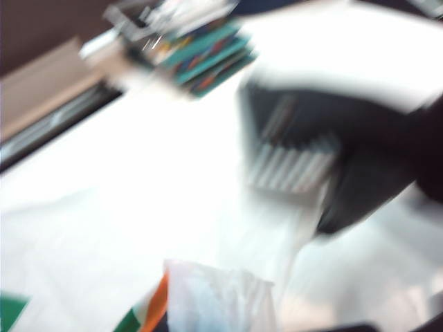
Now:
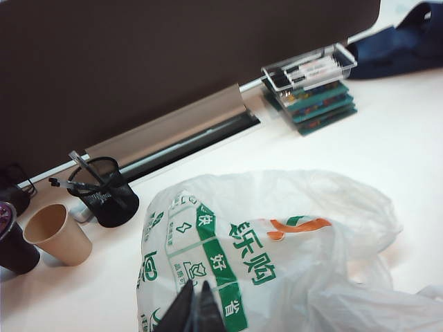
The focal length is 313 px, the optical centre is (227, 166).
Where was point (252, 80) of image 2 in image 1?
[104, 31]
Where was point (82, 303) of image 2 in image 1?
out of view
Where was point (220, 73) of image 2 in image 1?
[42, 25]
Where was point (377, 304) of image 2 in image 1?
out of view
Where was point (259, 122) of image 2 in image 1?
[126, 92]
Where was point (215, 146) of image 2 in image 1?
[61, 143]
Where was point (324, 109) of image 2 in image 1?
[216, 58]
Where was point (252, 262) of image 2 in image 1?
out of view
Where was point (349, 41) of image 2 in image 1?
out of view
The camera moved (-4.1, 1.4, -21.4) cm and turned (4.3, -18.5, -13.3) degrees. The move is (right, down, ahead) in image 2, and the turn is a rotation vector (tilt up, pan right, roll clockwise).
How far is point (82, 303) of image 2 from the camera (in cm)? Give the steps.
In image 1: out of view, so can't triangulate
Depth ≈ 48.5 cm
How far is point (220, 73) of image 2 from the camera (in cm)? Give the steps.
In image 1: (42, 25)
Lens distortion: small
Corrected for the turn = (42, 25) rotated by (-4.3, 18.5, 13.3) degrees = (191, 43)
Parallax in y = 43 - 73 = -30 px
Pixels from centre = 43 - 166 = -123 px
Depth = (focal length * move down - pixels from centre * move ahead) / parallax = (313 * 1.4 - (-123) * (-21.4)) / (-30) = (438.2 - 2632.2) / (-30) = -2194 / (-30) = 73.1 cm
